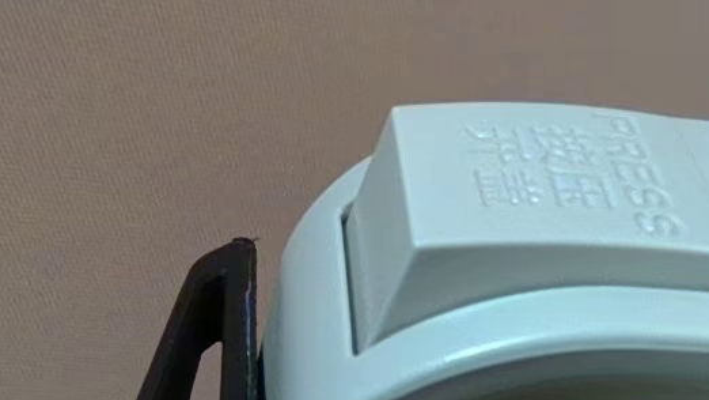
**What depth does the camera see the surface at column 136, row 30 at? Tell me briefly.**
That's 25.2 cm.

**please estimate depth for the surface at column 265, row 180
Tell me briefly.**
The depth is 28.1 cm.

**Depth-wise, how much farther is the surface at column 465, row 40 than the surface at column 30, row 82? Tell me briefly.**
4.5 cm more distance.

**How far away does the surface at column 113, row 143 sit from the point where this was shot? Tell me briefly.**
Estimated at 25.9 cm.

